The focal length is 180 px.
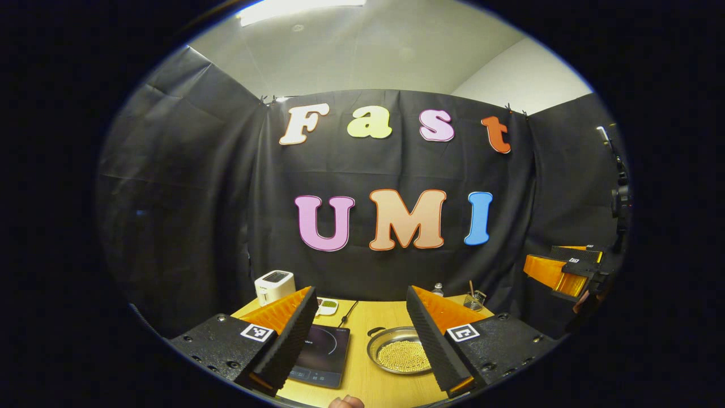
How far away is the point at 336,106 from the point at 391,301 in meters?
1.207

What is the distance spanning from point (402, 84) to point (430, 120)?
96.5 cm

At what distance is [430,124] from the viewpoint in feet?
2.542

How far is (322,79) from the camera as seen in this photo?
1.257 metres

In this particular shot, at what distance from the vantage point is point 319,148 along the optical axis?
0.849 metres

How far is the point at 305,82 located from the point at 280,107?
0.707 metres

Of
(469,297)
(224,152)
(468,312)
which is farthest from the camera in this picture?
(224,152)

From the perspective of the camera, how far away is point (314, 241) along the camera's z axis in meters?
0.829

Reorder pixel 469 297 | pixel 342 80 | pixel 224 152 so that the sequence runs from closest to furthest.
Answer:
pixel 469 297 → pixel 224 152 → pixel 342 80

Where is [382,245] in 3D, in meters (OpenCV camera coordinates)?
(0.087, 0.186, 0.774)

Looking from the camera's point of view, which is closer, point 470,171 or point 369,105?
point 470,171

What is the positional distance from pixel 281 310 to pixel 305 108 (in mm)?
1103

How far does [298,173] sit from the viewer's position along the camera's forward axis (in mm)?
859

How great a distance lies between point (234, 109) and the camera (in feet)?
2.290

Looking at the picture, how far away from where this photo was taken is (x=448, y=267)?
75.3 centimetres

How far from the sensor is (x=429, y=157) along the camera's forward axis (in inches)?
30.27

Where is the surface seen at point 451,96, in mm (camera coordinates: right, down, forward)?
(516, -735, 766)

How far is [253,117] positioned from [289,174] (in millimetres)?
543

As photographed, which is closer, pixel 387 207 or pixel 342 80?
pixel 387 207

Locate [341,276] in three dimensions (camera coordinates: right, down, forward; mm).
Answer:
(-102, 372, 805)

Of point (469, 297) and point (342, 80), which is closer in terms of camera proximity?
point (469, 297)

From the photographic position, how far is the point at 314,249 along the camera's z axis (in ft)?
2.706

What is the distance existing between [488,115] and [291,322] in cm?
119.4
